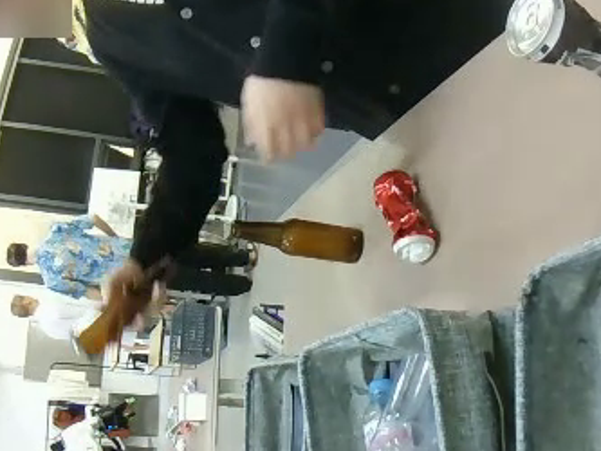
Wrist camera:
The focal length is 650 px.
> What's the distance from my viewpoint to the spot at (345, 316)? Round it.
1.0 metres
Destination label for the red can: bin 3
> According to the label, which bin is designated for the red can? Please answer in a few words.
Bin 3
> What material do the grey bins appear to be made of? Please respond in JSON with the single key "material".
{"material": "fabric"}
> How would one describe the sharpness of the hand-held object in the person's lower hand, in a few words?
Blurred by motion
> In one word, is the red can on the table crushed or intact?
Crushed
